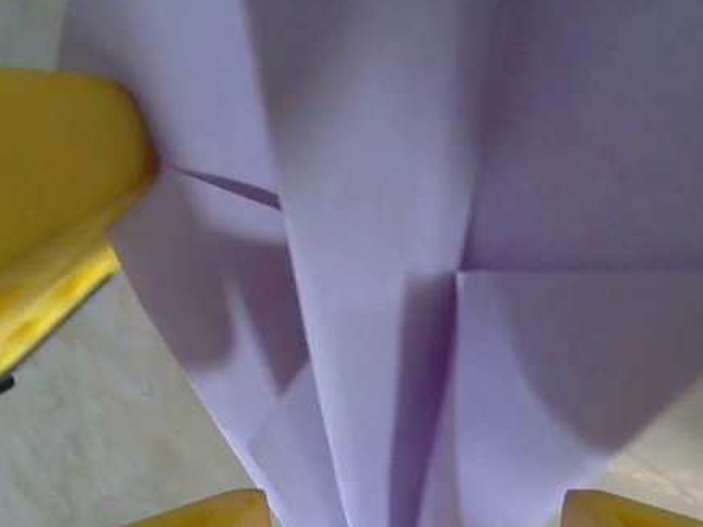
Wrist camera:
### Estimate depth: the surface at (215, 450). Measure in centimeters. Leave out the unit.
19.5

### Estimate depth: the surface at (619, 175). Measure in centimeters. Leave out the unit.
9.8

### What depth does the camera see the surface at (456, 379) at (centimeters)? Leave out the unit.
10.7

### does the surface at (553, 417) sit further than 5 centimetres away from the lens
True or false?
true

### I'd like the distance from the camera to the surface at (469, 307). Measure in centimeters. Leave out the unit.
10.7

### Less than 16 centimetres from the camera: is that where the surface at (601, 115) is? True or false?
true

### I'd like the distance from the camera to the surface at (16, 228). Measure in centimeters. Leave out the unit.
8.2

